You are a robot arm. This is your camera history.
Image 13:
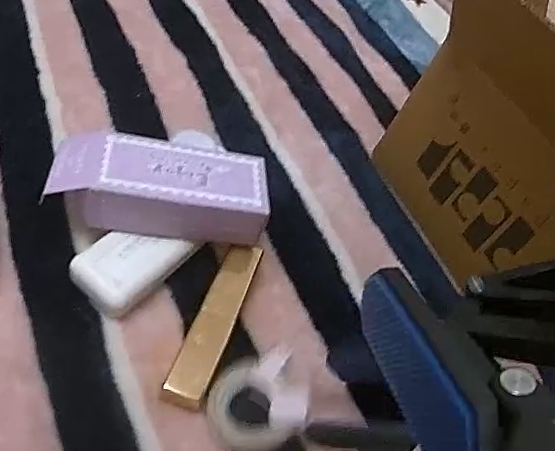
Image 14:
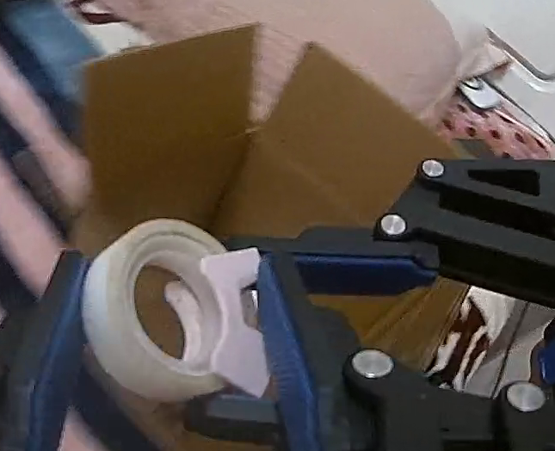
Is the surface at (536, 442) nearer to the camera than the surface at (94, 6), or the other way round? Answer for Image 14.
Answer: surface at (536, 442)
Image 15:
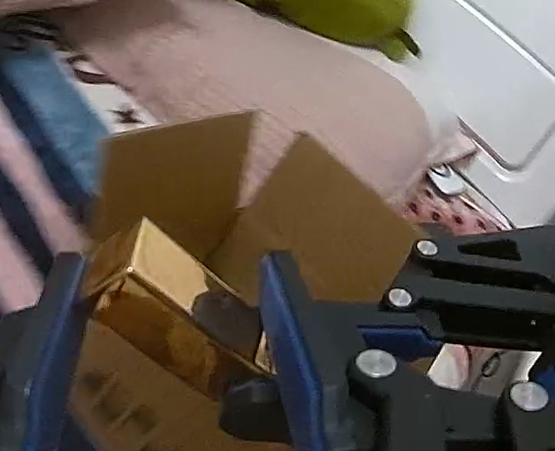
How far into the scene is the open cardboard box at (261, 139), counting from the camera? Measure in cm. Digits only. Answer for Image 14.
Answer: 33.5
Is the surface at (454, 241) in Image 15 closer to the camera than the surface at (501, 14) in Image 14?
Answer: Yes
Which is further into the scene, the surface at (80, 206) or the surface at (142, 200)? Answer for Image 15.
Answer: surface at (80, 206)
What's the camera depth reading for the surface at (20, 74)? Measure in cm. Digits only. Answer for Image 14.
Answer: 42.3
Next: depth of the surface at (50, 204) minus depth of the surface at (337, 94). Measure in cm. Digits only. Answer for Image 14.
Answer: 5.6
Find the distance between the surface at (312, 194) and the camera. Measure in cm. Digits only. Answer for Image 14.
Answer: 33.2
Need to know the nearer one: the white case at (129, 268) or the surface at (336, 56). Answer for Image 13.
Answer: white case at (129, 268)
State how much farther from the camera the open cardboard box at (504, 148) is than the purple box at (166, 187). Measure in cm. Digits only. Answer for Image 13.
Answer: 3.6
